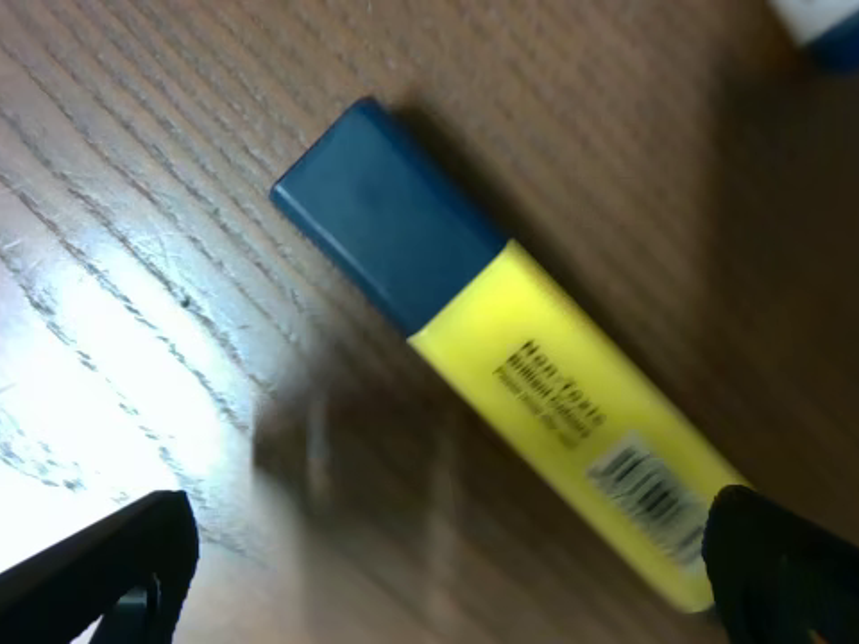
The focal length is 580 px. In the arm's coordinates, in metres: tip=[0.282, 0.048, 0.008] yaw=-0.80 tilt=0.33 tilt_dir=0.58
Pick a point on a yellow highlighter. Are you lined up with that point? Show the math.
Yellow highlighter: at (451, 278)
Spot straight below the gripper: (436, 480)
Gap right in the image ~ 0.001 m
Gap up in the image ~ 0.041 m
Image right, in the arm's axes = (cos(yaw), sin(yaw)) = (cos(-0.80), sin(-0.80)) = (0.697, -0.717)
Image up, in the arm's axes = (-sin(yaw), cos(yaw)) = (0.717, 0.697)
Move = gap right * image right + gap up * image up = 0.001 * (0.697, -0.717) + 0.041 * (0.717, 0.697) = (0.030, 0.028) m
Goal = tip + move = (0.282, 0.048) + (0.030, 0.028) = (0.312, 0.076) m
Length of the move = sqrt(0.030**2 + 0.028**2) = 0.041 m
Lined up (within 0.02 m)? 0.041 >= 0.02, so no
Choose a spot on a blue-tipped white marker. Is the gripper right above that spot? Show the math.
Blue-tipped white marker: at (849, 33)
Spot straight below the gripper: (436, 480)
Gap right in the image ~ 0.067 m
Gap up in the image ~ 0.083 m
Image right, in the arm's axes = (cos(yaw), sin(yaw)) = (cos(-0.80), sin(-0.80)) = (0.697, -0.717)
Image up, in the arm's axes = (-sin(yaw), cos(yaw)) = (0.717, 0.697)
Move = gap right * image right + gap up * image up = 0.067 * (0.697, -0.717) + 0.083 * (0.717, 0.697) = (0.106, 0.010) m
Goal = tip + move = (0.282, 0.048) + (0.106, 0.010) = (0.388, 0.058) m
Length of the move = sqrt(0.106**2 + 0.010**2) = 0.106 m
Lined up (within 0.02 m)? 0.106 >= 0.02, so no
